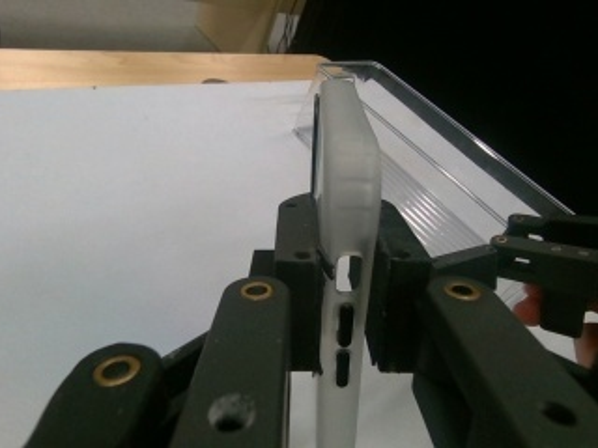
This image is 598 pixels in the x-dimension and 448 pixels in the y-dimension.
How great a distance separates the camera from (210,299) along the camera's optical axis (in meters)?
0.247

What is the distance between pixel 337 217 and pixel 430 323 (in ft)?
0.089

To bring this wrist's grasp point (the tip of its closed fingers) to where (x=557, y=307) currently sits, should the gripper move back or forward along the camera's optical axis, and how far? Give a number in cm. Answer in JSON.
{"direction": "forward", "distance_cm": 7.5}

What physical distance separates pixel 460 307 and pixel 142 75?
44.8 cm

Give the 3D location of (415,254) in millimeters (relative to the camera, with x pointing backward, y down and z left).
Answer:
(-82, 6, -23)

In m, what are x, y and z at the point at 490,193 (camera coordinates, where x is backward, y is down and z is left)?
(-0.384, -0.029, -0.180)

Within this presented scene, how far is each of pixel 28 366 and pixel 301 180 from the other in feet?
0.801

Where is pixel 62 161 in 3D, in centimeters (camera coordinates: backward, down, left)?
(-28.0, -4.4, 16.6)

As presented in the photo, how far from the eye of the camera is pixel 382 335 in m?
0.085

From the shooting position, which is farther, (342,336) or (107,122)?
(107,122)

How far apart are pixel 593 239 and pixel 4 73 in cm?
45.7

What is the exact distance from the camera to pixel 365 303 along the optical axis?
0.091m

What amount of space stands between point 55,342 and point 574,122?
102.9 cm

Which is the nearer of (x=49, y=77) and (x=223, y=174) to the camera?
(x=223, y=174)

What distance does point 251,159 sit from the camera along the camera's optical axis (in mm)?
359

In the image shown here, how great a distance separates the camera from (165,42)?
1881 mm

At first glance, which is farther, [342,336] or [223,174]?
[223,174]

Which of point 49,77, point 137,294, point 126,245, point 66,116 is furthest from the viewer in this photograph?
point 49,77

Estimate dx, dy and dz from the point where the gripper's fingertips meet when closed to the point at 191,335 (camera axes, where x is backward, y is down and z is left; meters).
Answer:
(-0.114, 0.060, 0.068)

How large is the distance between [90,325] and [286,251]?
0.171m

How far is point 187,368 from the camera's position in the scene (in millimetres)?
70

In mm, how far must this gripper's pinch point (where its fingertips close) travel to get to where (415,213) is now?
294

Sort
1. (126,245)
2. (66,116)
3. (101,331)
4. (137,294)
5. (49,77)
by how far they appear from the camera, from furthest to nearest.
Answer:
(49,77)
(66,116)
(126,245)
(137,294)
(101,331)

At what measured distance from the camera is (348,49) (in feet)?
4.337

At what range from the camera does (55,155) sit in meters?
0.281

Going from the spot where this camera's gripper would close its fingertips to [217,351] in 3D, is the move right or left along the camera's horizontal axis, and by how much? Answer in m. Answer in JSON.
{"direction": "left", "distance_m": 0.020}

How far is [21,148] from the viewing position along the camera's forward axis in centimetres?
27.4
